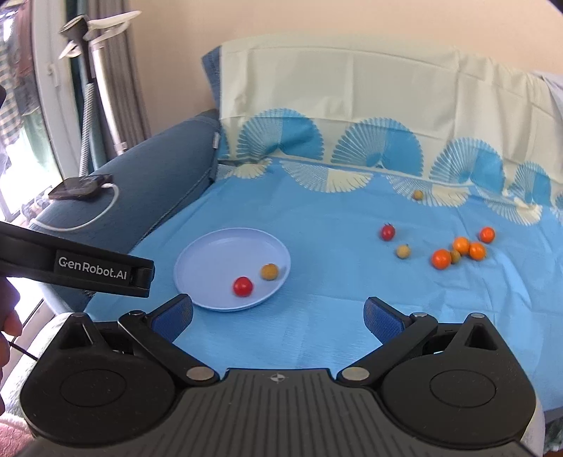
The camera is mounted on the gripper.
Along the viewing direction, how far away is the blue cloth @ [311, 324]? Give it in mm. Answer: 346 mm
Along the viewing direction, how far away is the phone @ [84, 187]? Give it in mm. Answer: 370 mm
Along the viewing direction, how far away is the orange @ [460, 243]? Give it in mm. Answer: 422 mm
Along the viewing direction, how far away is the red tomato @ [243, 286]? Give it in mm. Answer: 378 mm
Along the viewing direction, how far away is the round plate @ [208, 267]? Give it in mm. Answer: 431 mm
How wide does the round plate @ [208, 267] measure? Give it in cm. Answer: 18.8 cm
